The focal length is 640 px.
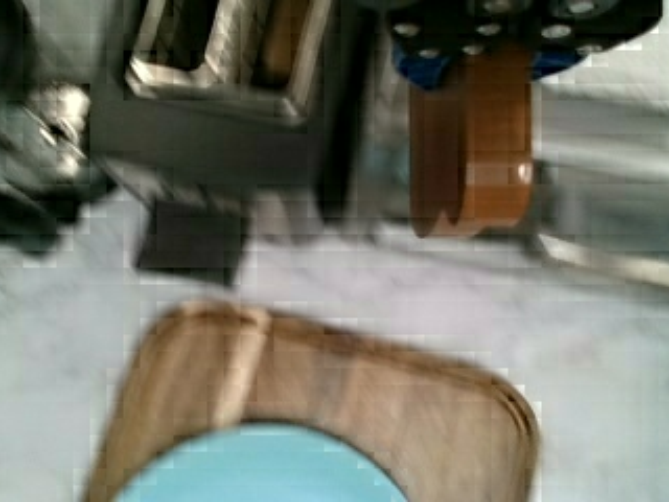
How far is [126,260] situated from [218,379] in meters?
0.121

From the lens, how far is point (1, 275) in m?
0.511

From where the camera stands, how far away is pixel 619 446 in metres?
0.493

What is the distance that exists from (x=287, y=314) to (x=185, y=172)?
18.8 centimetres

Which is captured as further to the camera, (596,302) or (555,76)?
(596,302)

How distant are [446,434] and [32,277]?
0.341m

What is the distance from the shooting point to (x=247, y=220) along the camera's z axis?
382 millimetres

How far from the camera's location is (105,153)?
1.119 ft

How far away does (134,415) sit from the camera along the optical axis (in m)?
0.481

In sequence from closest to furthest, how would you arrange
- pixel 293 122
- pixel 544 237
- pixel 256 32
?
pixel 544 237 → pixel 293 122 → pixel 256 32

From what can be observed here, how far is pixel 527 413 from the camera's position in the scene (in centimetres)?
47.9

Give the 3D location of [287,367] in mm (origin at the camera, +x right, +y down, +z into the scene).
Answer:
(-35, 87, 487)

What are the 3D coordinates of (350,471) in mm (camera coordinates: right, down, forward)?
(11, 156, 458)

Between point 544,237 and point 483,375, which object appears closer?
point 544,237

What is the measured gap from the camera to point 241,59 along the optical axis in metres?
0.373

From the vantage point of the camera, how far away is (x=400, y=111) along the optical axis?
1.023 ft

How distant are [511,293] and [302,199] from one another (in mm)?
228

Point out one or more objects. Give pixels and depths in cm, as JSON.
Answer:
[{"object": "black toaster", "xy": [224, 116], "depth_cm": 34.5}, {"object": "toast", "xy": [283, 38], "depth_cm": 39.8}, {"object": "wooden tray", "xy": [203, 385], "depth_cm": 48.4}]
